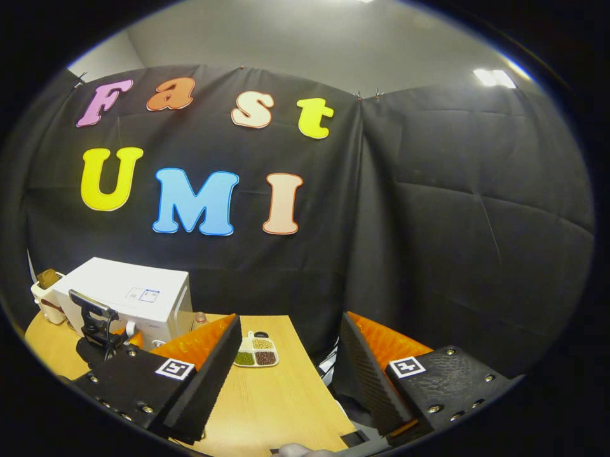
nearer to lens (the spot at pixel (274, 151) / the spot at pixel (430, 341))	The spot at pixel (430, 341).
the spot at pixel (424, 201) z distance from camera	0.66 meters.
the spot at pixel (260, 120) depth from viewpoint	0.79 meters.
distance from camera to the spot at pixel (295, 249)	0.93 meters.
